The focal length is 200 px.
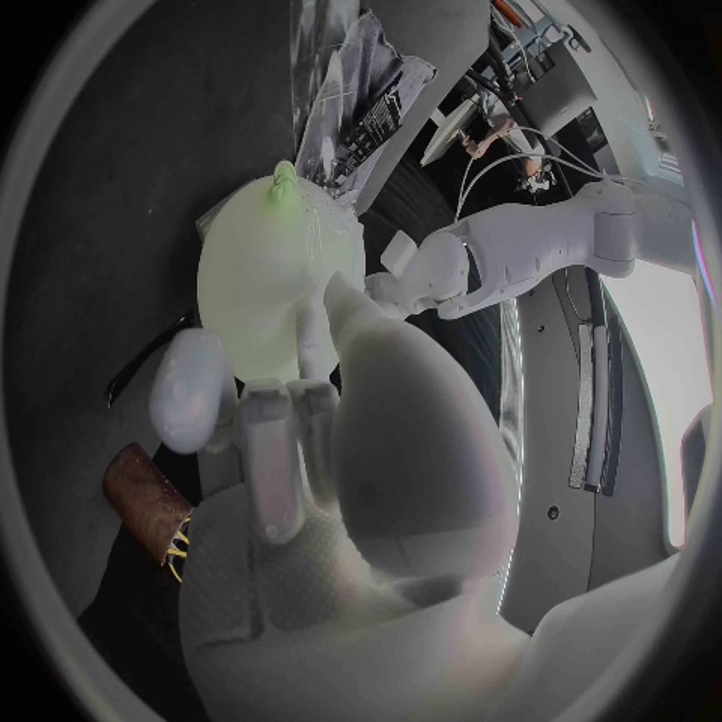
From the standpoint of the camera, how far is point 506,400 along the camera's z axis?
1.180 meters

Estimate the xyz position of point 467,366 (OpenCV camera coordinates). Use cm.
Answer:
(70.8, 3.3, 116.6)

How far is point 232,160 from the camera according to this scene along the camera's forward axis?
0.373ft

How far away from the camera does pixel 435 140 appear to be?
882 millimetres

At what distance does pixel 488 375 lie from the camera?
126.7cm

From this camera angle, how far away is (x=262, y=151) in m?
0.132

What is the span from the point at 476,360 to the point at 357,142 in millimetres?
1329

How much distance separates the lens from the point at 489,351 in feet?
4.452

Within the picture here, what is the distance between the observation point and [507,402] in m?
1.167

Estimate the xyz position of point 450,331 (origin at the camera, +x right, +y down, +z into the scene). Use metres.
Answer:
(0.594, -0.140, 1.174)

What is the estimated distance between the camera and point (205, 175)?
101 mm
